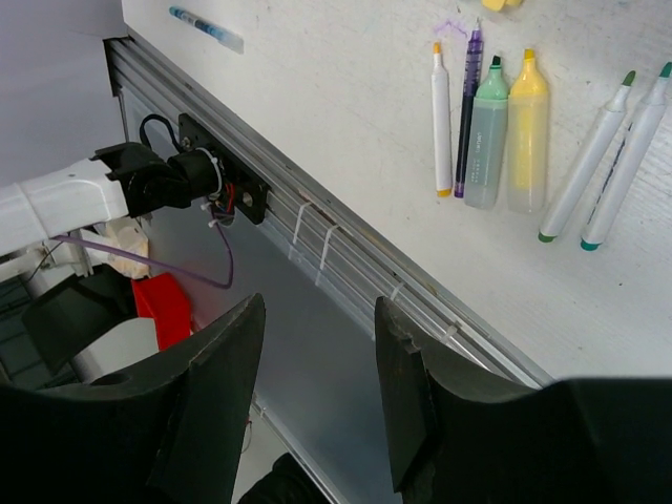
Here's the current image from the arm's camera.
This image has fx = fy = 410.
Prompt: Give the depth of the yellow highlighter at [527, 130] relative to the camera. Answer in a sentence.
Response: From the viewpoint of this photo, the yellow highlighter at [527, 130] is 0.260 m away.

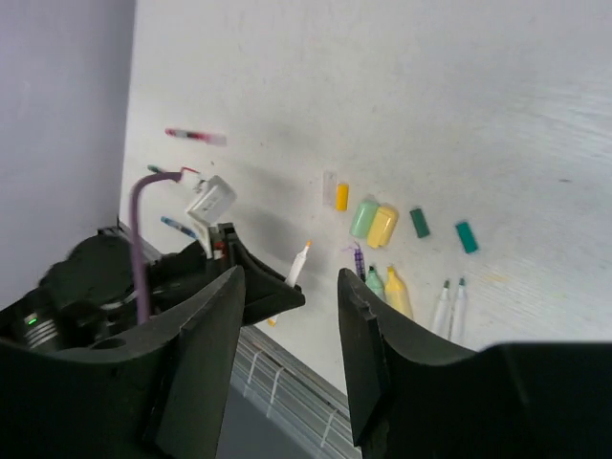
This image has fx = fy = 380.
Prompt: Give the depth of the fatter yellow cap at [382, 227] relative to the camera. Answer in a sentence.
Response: From the viewpoint of this photo, the fatter yellow cap at [382, 227] is 0.406 m away.

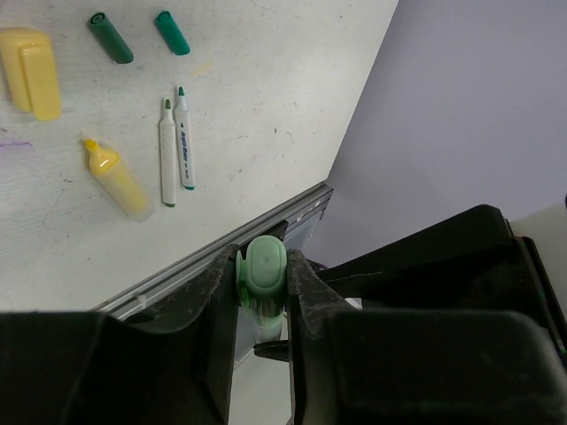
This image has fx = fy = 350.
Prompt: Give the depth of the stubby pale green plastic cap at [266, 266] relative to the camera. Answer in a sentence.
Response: From the viewpoint of this photo, the stubby pale green plastic cap at [266, 266] is 0.124 m away.

